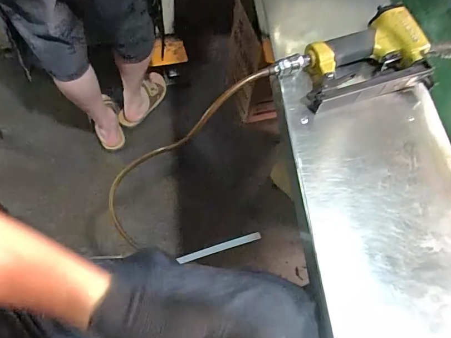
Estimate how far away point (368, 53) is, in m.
0.497
